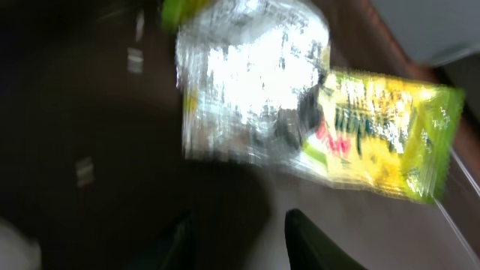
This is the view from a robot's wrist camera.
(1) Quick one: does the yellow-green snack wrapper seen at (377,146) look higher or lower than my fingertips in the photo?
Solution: In the photo, the yellow-green snack wrapper seen at (377,146) appears higher than the fingertips.
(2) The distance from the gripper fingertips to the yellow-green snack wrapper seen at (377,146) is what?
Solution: I'd put it at 76 mm.
